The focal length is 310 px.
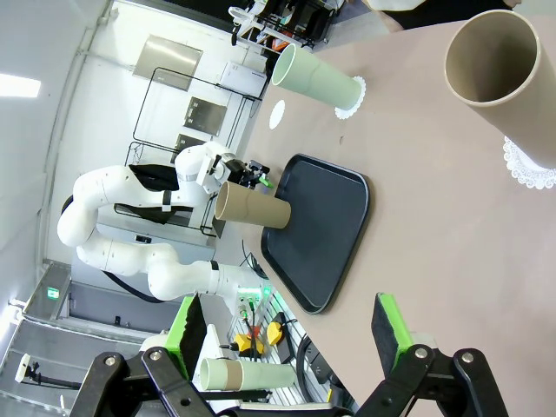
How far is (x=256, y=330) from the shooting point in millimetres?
1010

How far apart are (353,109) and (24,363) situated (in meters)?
0.893

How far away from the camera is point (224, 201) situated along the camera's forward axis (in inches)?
27.53

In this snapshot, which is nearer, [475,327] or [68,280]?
[475,327]

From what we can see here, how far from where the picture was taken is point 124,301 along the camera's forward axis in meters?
4.672

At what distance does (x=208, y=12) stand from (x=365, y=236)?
14.803ft

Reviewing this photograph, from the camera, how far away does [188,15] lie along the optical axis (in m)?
3.595

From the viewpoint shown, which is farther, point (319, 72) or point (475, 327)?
point (319, 72)

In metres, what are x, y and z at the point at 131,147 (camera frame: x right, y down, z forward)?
(-1.997, -0.975, 3.856)

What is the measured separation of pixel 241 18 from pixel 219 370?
3.086 meters

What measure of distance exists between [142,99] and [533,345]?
4433 mm

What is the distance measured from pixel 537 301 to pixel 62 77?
4.404 metres

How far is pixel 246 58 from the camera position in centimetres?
403.4

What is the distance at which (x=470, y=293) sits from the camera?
299mm

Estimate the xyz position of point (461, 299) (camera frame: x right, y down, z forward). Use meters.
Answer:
(0.207, 0.091, 0.307)

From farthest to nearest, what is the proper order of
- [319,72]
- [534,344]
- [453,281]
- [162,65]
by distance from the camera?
1. [162,65]
2. [319,72]
3. [453,281]
4. [534,344]

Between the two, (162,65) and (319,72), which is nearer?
(319,72)

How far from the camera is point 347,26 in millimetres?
2364

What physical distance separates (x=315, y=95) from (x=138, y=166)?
373.1 cm

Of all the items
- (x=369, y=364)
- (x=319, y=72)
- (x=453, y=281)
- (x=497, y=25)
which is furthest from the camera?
(x=319, y=72)

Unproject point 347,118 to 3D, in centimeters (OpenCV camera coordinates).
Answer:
(13.5, -20.1, 59.5)

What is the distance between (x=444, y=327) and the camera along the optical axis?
1.043 feet

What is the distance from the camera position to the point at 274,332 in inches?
34.90
